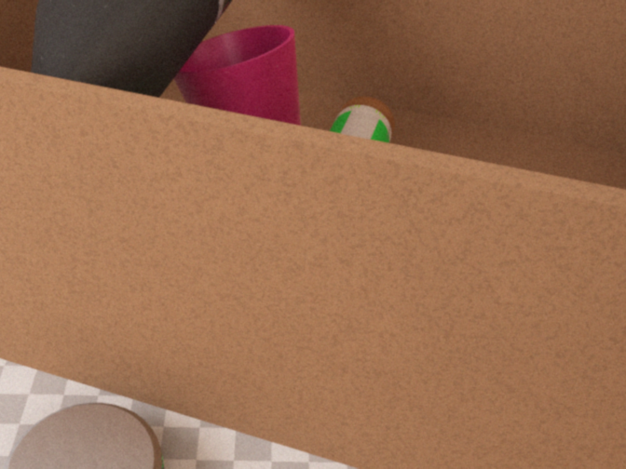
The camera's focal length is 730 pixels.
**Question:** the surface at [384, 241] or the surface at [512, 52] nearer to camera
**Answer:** The surface at [384, 241].

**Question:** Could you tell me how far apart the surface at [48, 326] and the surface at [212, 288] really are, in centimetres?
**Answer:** 13.0 cm.

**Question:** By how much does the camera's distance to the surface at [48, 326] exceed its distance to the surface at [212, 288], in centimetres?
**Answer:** 6.7 cm.

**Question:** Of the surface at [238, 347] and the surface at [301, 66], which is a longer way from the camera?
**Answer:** The surface at [301, 66].

